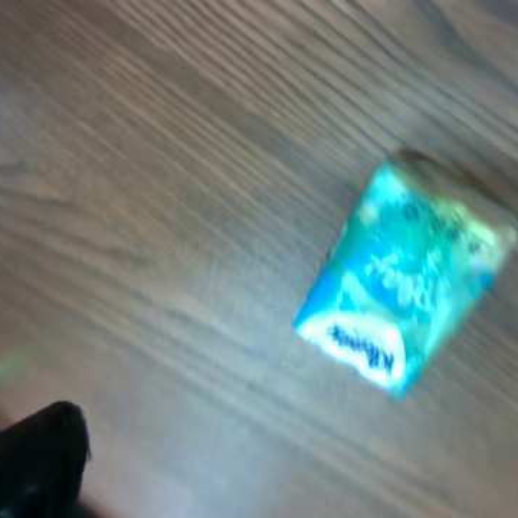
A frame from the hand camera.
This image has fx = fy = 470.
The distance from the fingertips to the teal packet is 7.4 cm.
